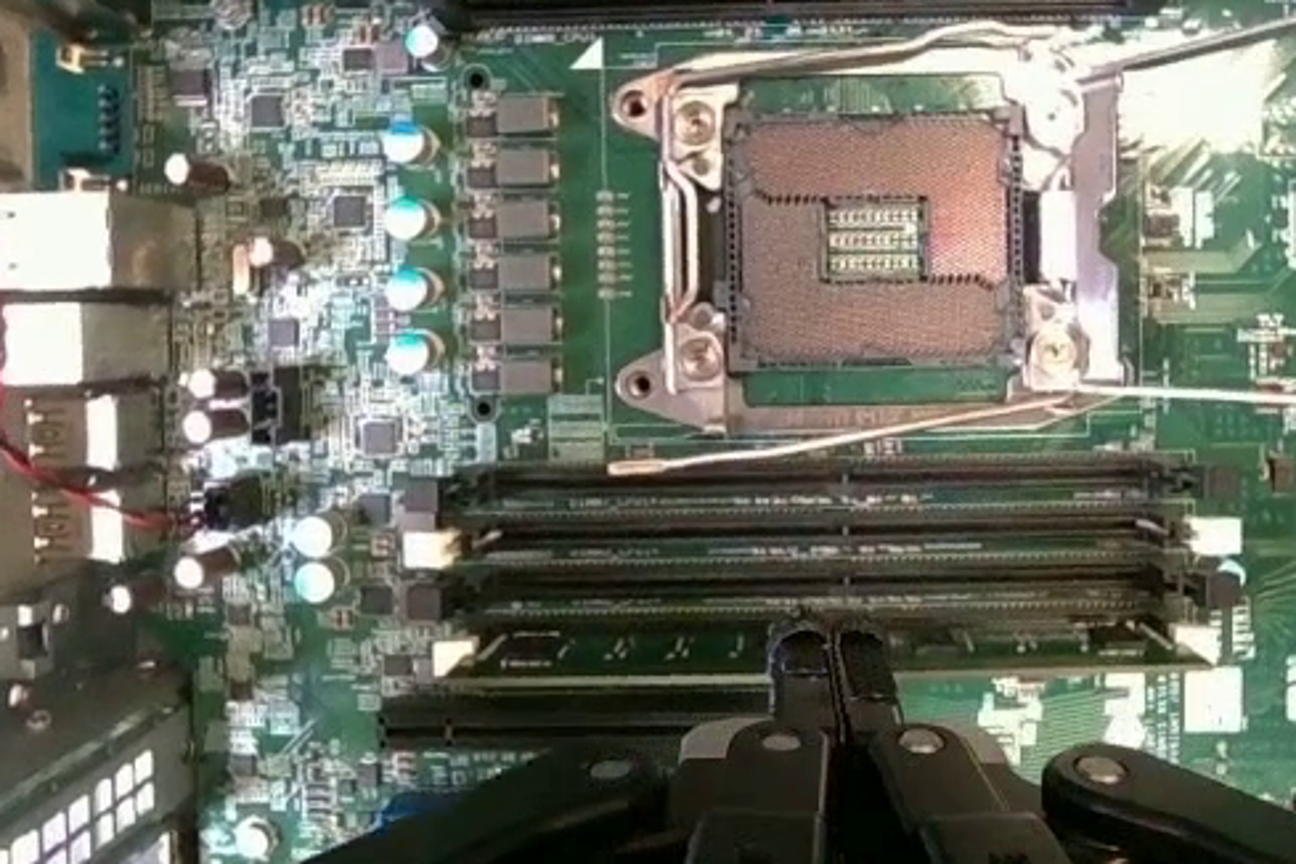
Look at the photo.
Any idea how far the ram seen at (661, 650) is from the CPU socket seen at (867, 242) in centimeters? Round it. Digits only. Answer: 9
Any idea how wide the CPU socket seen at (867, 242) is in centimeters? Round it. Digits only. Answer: 6
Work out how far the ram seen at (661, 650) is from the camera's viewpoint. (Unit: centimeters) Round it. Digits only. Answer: 21
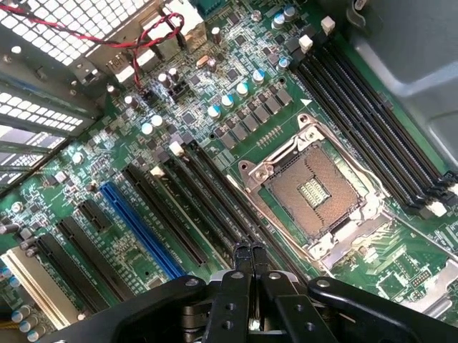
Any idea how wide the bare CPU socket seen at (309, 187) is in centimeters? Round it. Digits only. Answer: 5
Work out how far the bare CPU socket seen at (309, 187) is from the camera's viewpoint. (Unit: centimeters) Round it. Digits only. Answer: 21
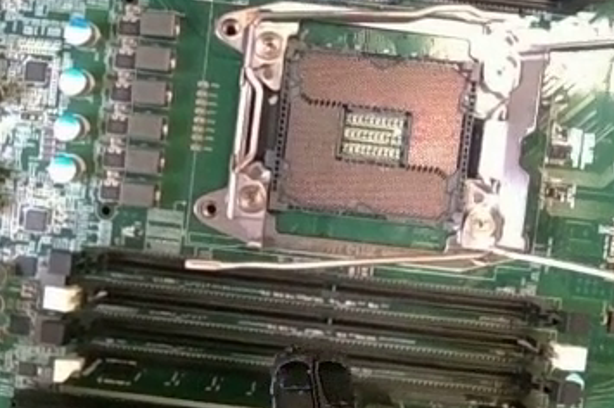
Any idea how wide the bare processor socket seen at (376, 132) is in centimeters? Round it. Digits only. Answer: 6
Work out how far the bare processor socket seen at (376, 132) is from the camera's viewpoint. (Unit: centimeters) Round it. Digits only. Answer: 21
